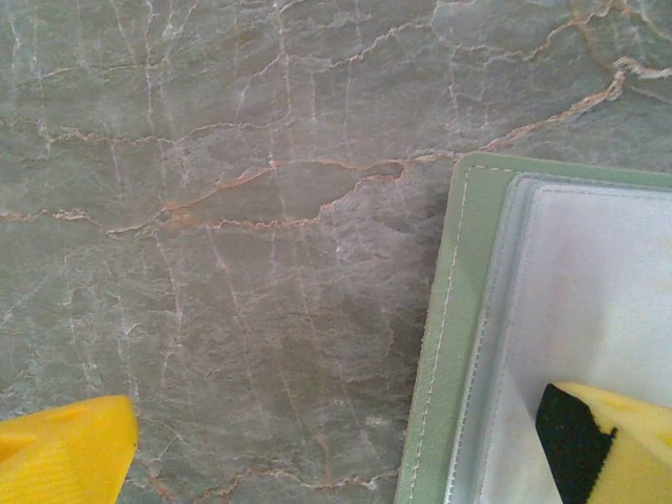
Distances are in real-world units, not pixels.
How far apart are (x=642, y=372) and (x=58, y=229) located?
0.175m

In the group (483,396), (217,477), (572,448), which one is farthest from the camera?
(217,477)

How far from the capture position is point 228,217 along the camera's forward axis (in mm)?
124

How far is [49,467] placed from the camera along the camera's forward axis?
69 millimetres

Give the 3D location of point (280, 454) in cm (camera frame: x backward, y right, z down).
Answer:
(-12.2, -1.5, 6.0)

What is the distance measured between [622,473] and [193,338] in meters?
0.110

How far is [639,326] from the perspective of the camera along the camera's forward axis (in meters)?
0.090

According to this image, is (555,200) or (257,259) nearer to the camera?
(555,200)

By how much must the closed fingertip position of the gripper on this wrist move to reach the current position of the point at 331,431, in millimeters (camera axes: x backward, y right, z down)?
(-24, -1, 16)

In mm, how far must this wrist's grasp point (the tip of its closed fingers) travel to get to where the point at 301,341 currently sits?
29

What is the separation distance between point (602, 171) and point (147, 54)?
0.133 meters

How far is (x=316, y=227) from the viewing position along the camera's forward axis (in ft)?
0.381

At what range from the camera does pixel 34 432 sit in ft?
0.239

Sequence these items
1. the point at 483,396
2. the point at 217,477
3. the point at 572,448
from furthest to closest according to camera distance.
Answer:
the point at 217,477 → the point at 483,396 → the point at 572,448

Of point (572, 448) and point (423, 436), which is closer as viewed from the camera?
point (572, 448)

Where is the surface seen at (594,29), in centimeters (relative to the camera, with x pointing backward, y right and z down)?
(-9.6, 6.2, -5.2)

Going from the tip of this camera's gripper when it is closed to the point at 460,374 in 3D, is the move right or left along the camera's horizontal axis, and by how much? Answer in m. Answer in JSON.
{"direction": "right", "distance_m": 0.032}

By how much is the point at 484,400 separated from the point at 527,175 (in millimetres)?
56

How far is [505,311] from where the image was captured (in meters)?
0.099

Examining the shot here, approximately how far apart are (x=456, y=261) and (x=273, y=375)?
2.44 inches

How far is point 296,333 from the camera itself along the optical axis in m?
0.119

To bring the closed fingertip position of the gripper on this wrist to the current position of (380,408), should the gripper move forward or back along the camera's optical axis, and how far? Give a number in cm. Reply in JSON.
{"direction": "forward", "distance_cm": 2.0}

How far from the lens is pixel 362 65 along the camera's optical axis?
0.363ft

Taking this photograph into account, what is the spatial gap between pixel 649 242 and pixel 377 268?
61 mm

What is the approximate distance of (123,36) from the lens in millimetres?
131

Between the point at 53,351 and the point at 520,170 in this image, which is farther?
the point at 53,351

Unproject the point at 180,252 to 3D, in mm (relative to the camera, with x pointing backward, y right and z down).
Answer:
(-129, -47, 0)
